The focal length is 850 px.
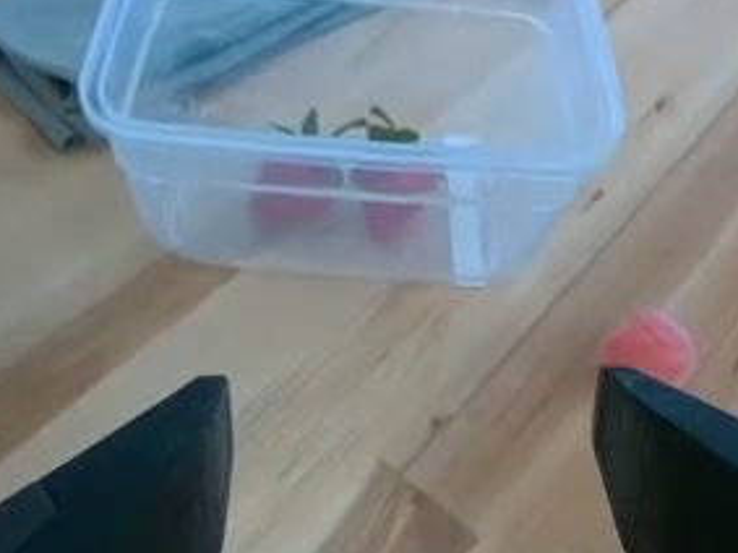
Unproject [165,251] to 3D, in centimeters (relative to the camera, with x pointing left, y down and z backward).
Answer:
(8.0, -1.0, -33.0)

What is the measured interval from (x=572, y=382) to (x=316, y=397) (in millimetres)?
93

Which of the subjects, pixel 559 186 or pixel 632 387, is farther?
pixel 559 186

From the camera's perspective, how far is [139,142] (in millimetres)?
254

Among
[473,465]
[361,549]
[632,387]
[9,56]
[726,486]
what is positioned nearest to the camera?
[726,486]

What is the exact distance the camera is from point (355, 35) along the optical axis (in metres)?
0.423

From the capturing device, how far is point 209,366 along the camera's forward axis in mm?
301

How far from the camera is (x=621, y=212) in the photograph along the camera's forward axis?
14.37 inches

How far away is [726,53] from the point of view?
44.0 centimetres

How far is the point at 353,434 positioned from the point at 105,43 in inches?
6.14

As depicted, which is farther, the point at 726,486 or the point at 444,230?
the point at 444,230

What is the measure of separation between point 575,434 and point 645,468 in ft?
0.699

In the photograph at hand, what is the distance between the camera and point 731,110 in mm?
413

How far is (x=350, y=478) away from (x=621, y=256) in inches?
5.87

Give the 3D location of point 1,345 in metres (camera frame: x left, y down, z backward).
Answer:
(0.133, 0.025, -0.298)

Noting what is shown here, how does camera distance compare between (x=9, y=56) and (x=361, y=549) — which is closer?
(x=361, y=549)

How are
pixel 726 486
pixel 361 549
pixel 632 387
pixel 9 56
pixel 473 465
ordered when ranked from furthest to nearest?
1. pixel 9 56
2. pixel 473 465
3. pixel 361 549
4. pixel 632 387
5. pixel 726 486

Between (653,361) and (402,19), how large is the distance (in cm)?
22.7

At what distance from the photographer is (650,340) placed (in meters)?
0.300

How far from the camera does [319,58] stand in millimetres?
409

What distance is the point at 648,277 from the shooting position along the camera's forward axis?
0.344 meters

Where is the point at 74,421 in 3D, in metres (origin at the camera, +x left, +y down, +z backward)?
(0.100, 0.049, -0.283)

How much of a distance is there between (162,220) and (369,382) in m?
0.094
